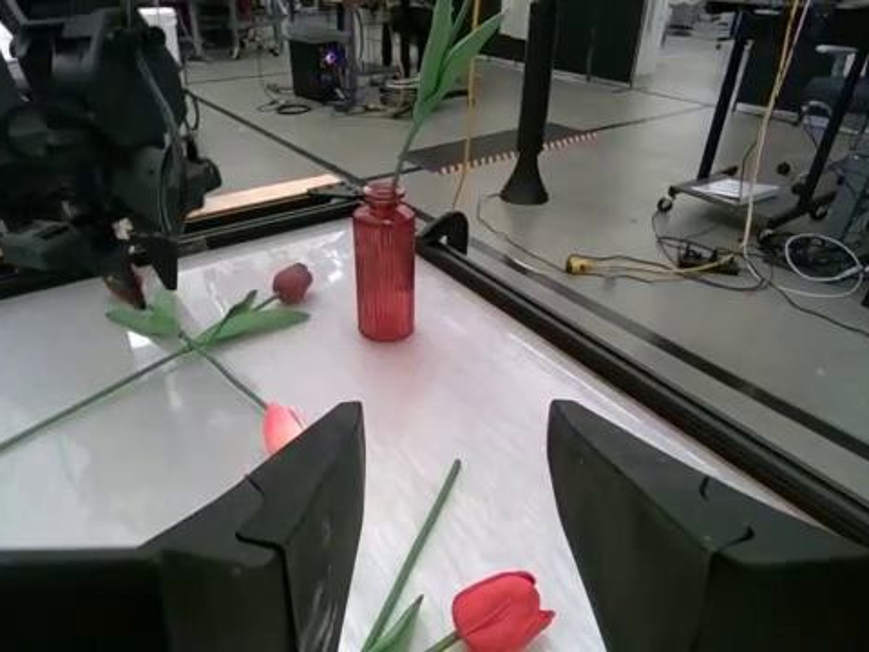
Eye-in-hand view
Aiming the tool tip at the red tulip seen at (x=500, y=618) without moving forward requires 3.7 centimeters right and 17.4 centimeters down.
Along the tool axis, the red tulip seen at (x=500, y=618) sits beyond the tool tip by 11.9 centimeters.
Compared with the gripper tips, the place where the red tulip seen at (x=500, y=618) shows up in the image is lower.
